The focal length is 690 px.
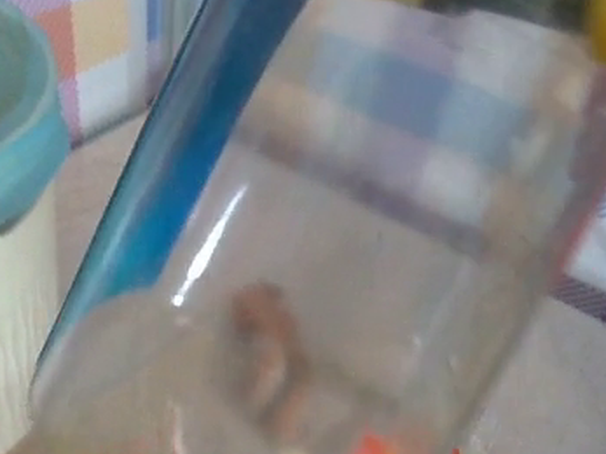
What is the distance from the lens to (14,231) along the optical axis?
361 mm

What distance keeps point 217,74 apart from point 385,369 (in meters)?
0.041

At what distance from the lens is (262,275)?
84 mm

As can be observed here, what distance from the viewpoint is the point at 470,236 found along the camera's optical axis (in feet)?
0.260

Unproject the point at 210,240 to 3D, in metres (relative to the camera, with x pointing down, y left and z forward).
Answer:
(0.002, 0.011, 0.083)

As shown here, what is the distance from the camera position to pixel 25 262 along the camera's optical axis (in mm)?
386

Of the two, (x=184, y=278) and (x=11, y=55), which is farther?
(x=11, y=55)

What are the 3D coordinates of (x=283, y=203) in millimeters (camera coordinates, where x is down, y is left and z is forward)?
(-3, 2, 81)

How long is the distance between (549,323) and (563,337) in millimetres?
21

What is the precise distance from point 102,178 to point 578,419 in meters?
0.571

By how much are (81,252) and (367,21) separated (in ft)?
2.204

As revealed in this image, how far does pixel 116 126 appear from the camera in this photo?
36.62 inches

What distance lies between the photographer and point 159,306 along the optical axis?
0.085 m

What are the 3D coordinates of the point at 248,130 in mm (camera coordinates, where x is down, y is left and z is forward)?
(-11, 6, 80)

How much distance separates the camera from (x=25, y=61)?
0.413 meters

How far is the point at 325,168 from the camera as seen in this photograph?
80mm

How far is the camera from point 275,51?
0.252 ft

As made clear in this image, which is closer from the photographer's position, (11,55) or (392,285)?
(392,285)

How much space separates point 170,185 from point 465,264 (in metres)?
0.036

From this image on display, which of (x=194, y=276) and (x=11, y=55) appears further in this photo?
(x=11, y=55)

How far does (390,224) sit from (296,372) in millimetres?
22
